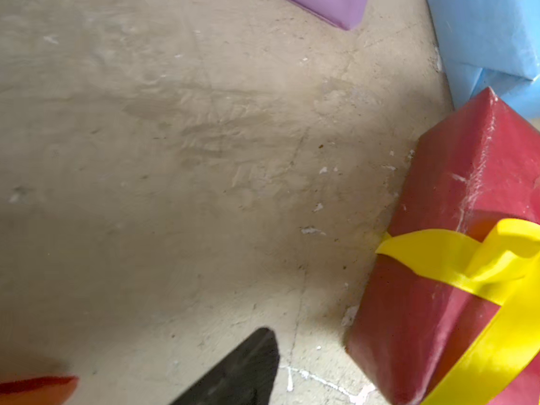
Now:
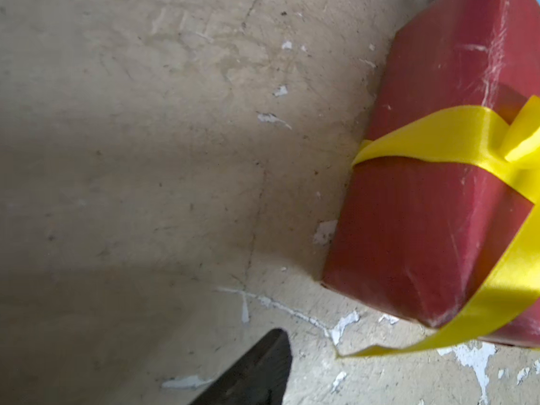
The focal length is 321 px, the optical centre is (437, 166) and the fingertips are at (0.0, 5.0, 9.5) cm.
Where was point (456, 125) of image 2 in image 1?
[434, 247]
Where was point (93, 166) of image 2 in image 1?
[196, 285]
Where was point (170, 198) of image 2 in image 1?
[241, 301]
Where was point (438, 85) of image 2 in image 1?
[430, 206]
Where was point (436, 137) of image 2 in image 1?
[421, 254]
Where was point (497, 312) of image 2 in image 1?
out of view
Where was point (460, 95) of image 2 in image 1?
[442, 219]
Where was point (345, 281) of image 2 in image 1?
[358, 361]
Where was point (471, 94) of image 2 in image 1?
[449, 220]
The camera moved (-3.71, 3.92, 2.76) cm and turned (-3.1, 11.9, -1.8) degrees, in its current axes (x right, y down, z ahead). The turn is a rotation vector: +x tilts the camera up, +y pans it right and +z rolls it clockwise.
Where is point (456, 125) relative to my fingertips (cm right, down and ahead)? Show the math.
Same point in image 1: (434, 247)
Lens distortion: small, but non-square pixels can throw off triangulation
Depth by eye ≈ 10.7 cm
Right of the camera = (x - centre x) * depth / focal length = (456 - 437) * 10.7 / 321 = 0.6 cm
Down from the camera = (y - centre y) * depth / focal length = (125 - 166) * 10.7 / 321 = -1.4 cm
Offset = (right, down, depth) - fingertips = (0.6, -1.4, 10.7) - (0.0, 5.0, 9.5) = (0.6, -6.4, 1.2) cm
If I closed now, would that point be between the fingertips? no
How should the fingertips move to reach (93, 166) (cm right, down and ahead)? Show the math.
Same point in image 1: (196, 285)
Lens distortion: small, but non-square pixels can throw off triangulation
Depth by eye ≈ 9.4 cm
Right of the camera = (x - centre x) * depth / focal length = (93 - 437) * 9.4 / 321 = -10.1 cm
Down from the camera = (y - centre y) * depth / focal length = (166 - 166) * 9.4 / 321 = 0.0 cm
Offset = (right, down, depth) - fingertips = (-10.1, 0.0, 9.4) - (0.0, 5.0, 9.5) = (-10.1, -5.0, -0.1) cm
If I closed now, would that point be between the fingertips? no
